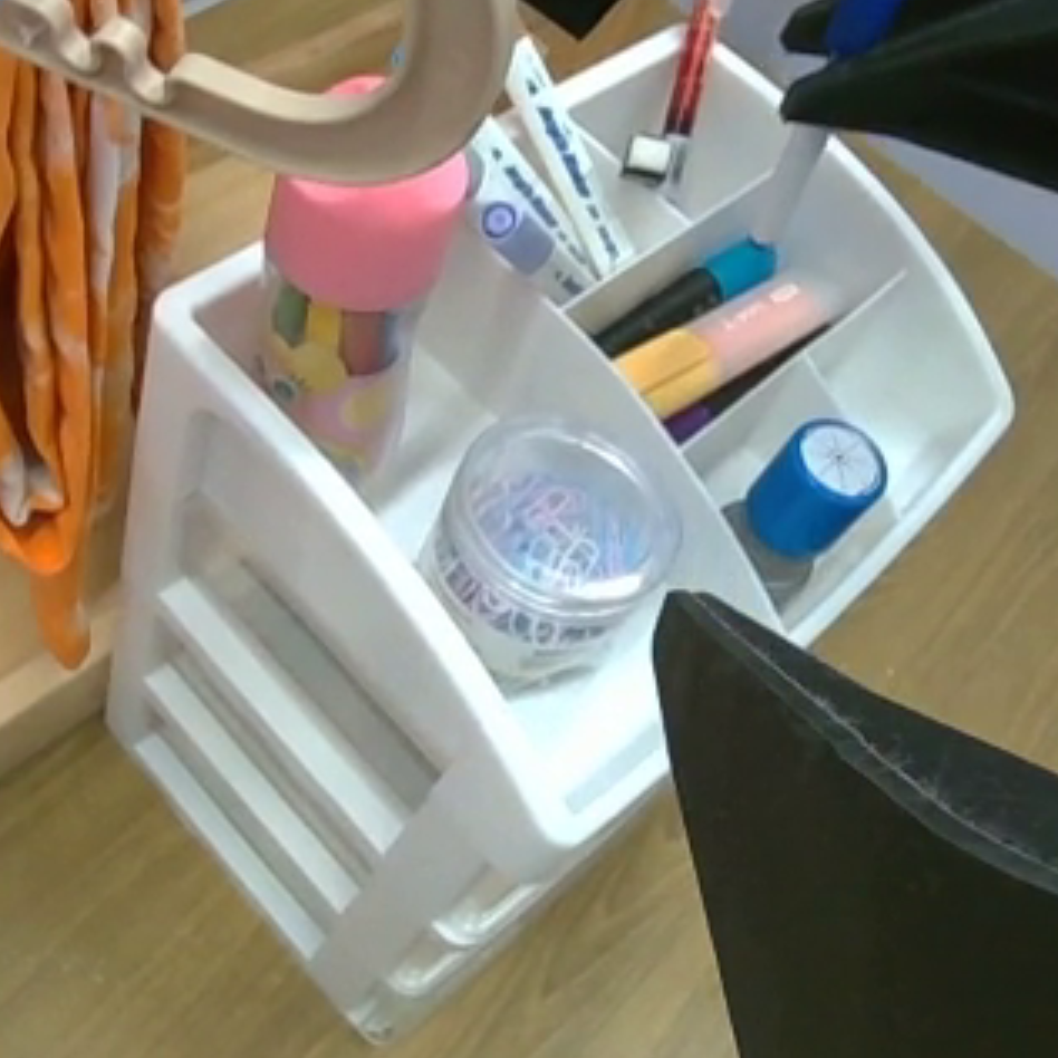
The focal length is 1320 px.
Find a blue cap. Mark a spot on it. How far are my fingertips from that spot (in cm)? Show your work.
Where the fingertips would meet: pixel (284, 623), depth ≈ 14.9 cm
Blue cap: pixel (825, 477), depth ≈ 34.0 cm
Ahead = object depth - fingertip depth = 34.0 - 14.9 = 19.1 cm
Right of the fingertips ≈ 13.2 cm
Down from the fingertips ≈ -1.4 cm
Distance = sqrt(ahead^2 + right^2 + down^2) = sqrt(19.1^2 + 13.2^2 + (-1.4)^2) = 23.3 cm
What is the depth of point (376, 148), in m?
0.21
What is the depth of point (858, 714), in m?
0.10
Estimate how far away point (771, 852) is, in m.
0.11
